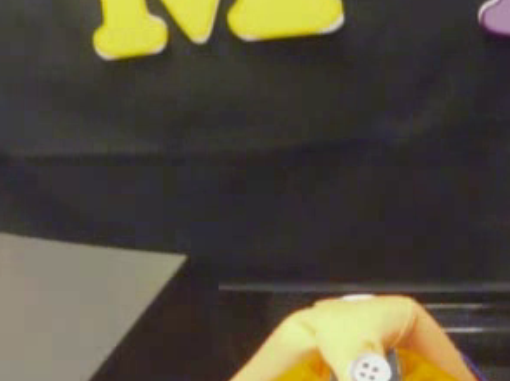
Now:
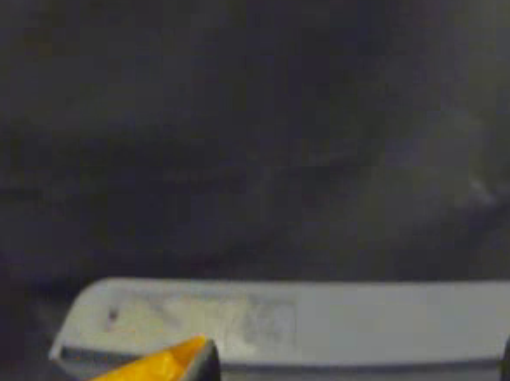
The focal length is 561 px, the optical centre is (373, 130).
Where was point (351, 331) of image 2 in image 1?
out of view
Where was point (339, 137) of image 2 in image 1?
[463, 269]
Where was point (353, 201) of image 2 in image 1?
hidden
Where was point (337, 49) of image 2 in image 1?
[460, 204]
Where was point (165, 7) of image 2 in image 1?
[323, 178]
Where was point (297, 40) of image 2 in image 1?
[428, 199]
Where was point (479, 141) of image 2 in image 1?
out of view
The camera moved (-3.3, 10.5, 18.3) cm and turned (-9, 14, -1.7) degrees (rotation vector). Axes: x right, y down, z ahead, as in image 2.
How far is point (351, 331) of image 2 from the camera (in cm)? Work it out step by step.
Same point in image 1: out of view, so can't triangulate
Depth ~ 29.7 cm
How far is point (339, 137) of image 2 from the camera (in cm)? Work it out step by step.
Same point in image 1: (463, 269)
Lens distortion: too large to triangulate
Depth ~ 70.8 cm
